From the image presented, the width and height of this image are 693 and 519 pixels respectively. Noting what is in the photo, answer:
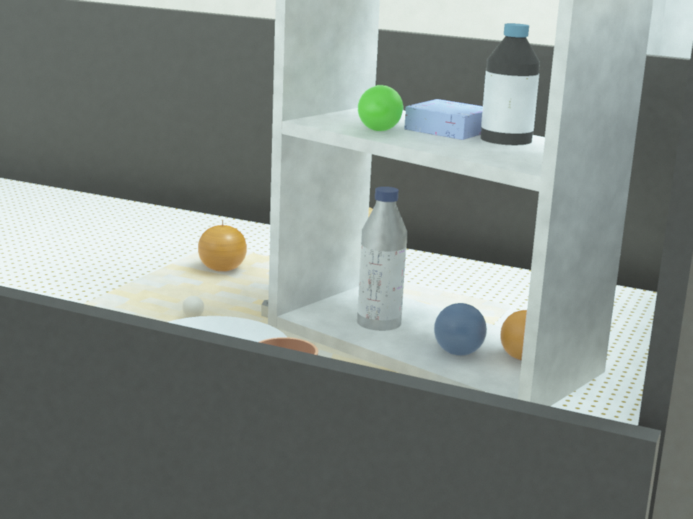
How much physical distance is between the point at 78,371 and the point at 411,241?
105.7 cm

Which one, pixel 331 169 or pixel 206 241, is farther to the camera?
pixel 206 241

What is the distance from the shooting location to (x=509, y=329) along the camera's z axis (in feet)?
4.461

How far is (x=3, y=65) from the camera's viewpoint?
2.195m

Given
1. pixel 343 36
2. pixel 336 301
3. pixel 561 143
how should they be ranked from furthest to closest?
pixel 336 301, pixel 343 36, pixel 561 143

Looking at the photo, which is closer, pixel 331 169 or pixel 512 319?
pixel 512 319

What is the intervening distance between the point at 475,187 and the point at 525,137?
1.732 feet

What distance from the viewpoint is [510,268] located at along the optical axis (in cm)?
178.3

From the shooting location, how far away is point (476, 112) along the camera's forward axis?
1.359 m

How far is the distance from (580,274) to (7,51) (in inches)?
54.31

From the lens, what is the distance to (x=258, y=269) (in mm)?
1722

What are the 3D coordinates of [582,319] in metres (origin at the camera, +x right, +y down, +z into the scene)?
(0.282, 0.072, 1.310)

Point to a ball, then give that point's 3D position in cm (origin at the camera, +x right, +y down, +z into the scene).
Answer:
[460, 329], at (14.0, 8.6, 135.1)

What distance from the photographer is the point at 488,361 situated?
4.510 feet

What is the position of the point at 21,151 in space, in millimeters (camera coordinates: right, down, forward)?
(-663, -220, 2236)

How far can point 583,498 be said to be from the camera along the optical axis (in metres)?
0.781

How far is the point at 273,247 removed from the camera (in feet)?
4.800

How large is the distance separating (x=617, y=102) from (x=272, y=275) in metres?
0.509
